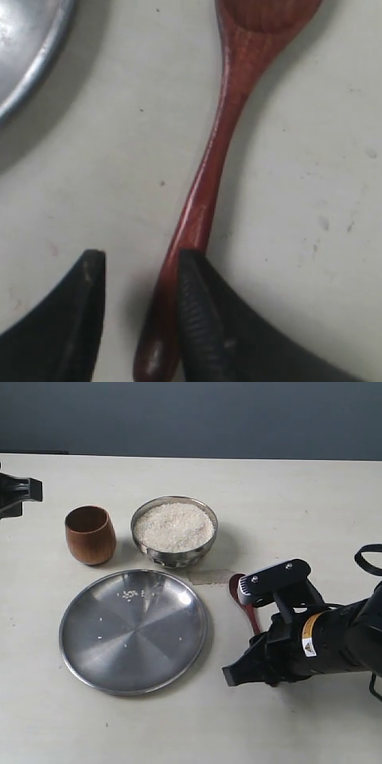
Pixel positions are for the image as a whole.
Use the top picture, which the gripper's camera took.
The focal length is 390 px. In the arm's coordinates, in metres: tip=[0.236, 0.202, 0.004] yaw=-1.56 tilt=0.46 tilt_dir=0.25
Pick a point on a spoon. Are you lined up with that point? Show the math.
Spoon: at (218, 161)
Going straight down, the gripper lands at: (149, 269)
Offset right in the image ≈ 0.023 m
Offset up in the image ≈ 0.037 m
Image right, in the arm's axes = (cos(yaw), sin(yaw)) = (cos(-1.56), sin(-1.56)) = (0.011, -1.000)
Image up, in the arm's axes = (-sin(yaw), cos(yaw)) = (1.000, 0.011)
Move = offset right * image right + offset up * image up = 0.023 * (0.011, -1.000) + 0.037 * (1.000, 0.011) = (0.037, -0.023) m
New position = tip + move = (0.236, 0.202) + (0.037, -0.023) = (0.273, 0.179) m
Length of the move = sqrt(0.037^2 + (-0.023)^2) = 0.044 m
Lined up (within 0.02 m)? 0.044 >= 0.02, so no
